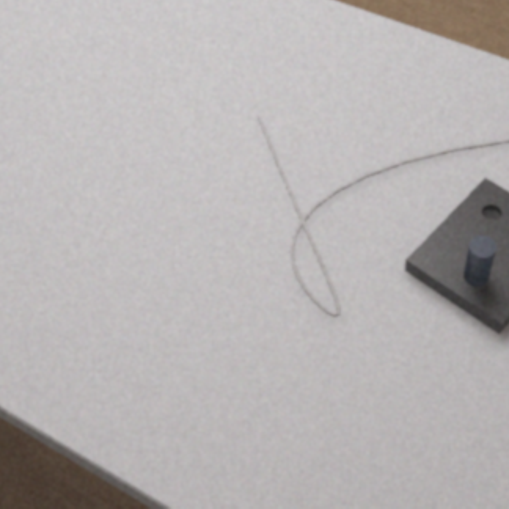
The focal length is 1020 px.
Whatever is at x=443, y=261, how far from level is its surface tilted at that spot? 0 degrees
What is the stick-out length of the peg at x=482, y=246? 4.7 centimeters
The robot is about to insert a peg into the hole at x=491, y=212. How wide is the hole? 1.9 centimeters
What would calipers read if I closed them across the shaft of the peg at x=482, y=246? 2.3 centimeters
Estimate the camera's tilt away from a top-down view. 34 degrees
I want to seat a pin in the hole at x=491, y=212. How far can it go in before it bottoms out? 0.8 centimeters
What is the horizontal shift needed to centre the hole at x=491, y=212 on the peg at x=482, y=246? 7.3 centimeters
